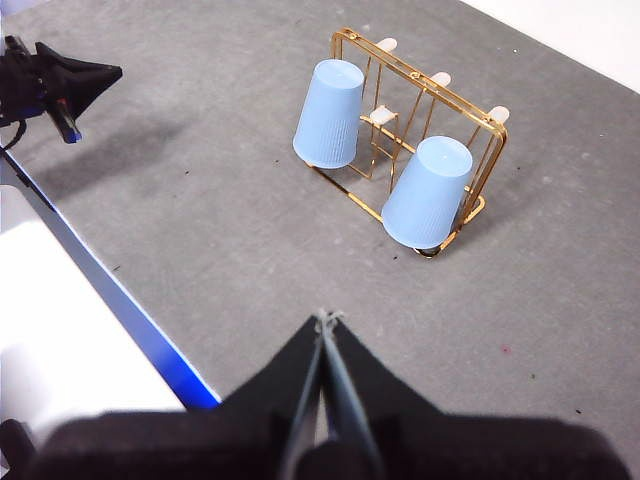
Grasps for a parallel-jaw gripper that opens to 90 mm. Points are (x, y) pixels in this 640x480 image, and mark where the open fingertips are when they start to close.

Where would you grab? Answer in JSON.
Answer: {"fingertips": [[396, 170], [473, 182]]}

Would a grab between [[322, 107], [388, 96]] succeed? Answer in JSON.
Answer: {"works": false, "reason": "finger_hits_object"}

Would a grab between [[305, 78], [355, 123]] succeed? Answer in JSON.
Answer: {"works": true}

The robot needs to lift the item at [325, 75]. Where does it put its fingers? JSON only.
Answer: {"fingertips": [[301, 91], [368, 103]]}

